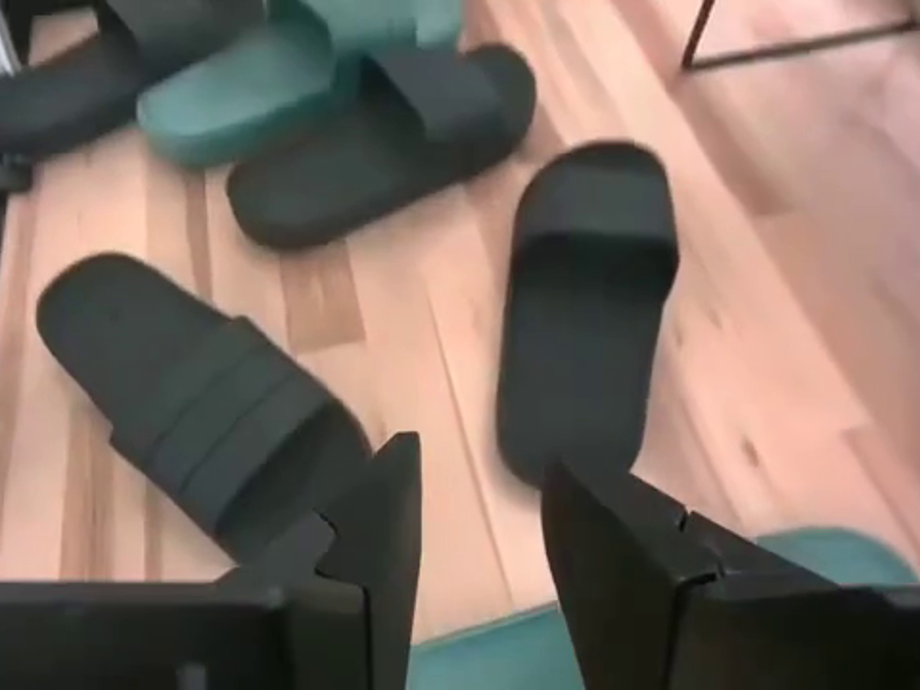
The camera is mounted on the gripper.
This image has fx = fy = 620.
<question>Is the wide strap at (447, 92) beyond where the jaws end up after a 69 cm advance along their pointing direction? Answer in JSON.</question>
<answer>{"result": false}</answer>
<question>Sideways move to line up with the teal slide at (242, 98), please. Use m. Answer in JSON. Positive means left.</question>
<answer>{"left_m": 0.14}</answer>
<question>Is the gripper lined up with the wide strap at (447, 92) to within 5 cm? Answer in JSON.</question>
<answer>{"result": false}</answer>
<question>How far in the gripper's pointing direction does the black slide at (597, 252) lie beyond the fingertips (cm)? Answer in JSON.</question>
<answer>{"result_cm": 24}</answer>
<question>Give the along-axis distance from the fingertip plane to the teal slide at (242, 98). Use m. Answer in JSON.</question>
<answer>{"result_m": 0.39}</answer>
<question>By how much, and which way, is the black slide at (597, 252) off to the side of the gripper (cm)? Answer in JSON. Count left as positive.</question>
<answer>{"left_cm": -8}</answer>
